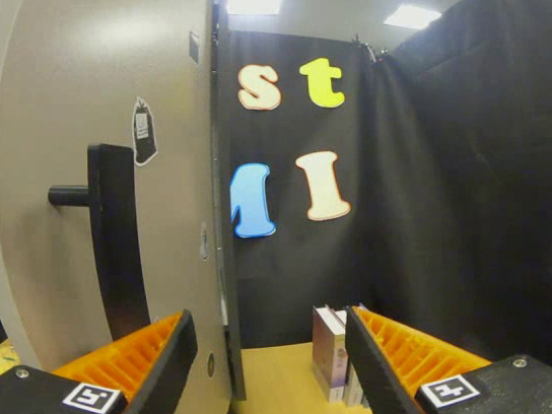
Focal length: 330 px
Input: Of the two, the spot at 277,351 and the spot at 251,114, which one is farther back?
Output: the spot at 251,114
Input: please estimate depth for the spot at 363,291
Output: 112.9 cm
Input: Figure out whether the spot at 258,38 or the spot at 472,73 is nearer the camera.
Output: the spot at 472,73
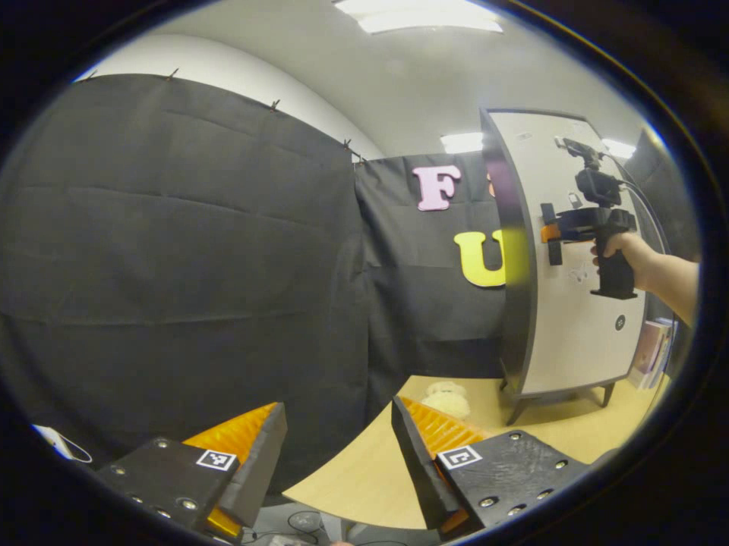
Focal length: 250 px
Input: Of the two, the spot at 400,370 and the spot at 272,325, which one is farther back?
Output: the spot at 400,370
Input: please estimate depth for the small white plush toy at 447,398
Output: 64.4 cm
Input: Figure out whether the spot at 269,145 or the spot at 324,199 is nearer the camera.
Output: the spot at 269,145
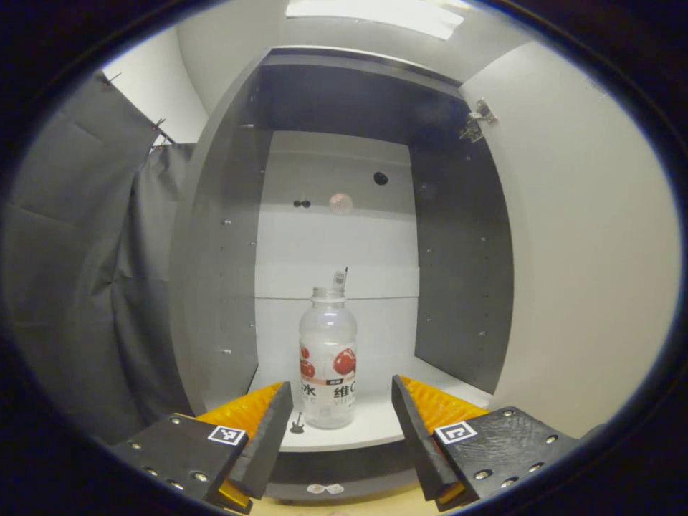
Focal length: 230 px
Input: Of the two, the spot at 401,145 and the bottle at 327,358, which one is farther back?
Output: the spot at 401,145
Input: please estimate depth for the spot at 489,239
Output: 32.6 cm
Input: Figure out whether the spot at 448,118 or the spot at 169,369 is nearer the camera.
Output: the spot at 448,118
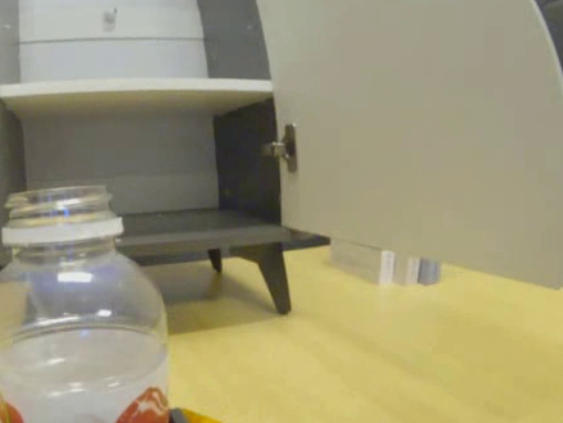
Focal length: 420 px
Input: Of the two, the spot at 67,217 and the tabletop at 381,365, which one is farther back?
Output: the tabletop at 381,365
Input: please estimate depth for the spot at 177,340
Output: 50.1 cm
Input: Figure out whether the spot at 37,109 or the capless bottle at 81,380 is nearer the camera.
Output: the capless bottle at 81,380
